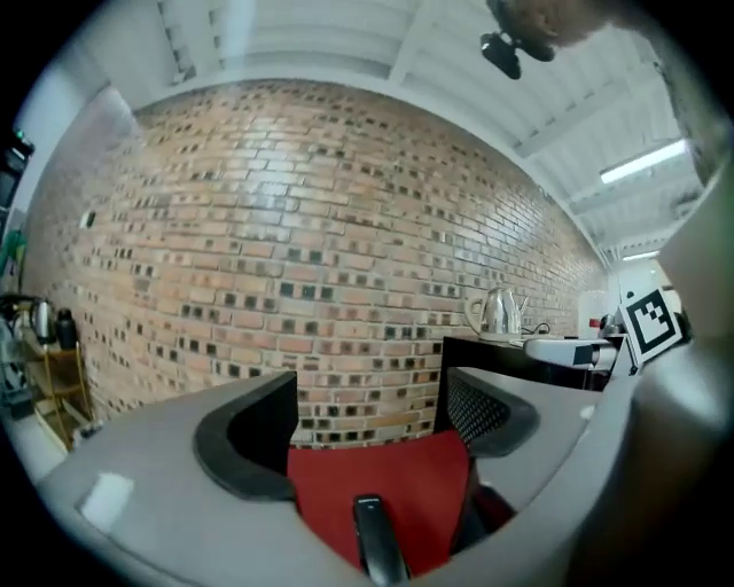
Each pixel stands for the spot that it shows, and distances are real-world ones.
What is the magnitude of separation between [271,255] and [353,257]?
0.29 m

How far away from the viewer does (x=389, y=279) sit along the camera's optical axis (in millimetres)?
641

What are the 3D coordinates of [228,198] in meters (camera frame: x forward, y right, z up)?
(0.507, -0.538, 0.355)

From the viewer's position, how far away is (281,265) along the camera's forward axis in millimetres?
548

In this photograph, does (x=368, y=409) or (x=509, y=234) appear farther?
(x=509, y=234)

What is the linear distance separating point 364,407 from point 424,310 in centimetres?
44.2

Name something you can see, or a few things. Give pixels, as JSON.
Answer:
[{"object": "handset", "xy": [379, 542]}]

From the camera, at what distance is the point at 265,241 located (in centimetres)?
53.9

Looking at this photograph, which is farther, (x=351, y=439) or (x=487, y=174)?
(x=487, y=174)

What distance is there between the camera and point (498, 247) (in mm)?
831

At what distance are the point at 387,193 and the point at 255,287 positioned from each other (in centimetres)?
62.7

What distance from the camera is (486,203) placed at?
0.84m

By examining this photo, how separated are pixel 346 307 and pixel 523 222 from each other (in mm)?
1348

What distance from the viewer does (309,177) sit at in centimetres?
59.3

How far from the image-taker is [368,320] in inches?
23.91

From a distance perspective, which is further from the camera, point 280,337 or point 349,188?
point 349,188

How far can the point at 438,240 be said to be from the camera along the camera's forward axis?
28.21 inches

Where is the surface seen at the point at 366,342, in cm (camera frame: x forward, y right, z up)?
(59.9, -1.1, -18.0)
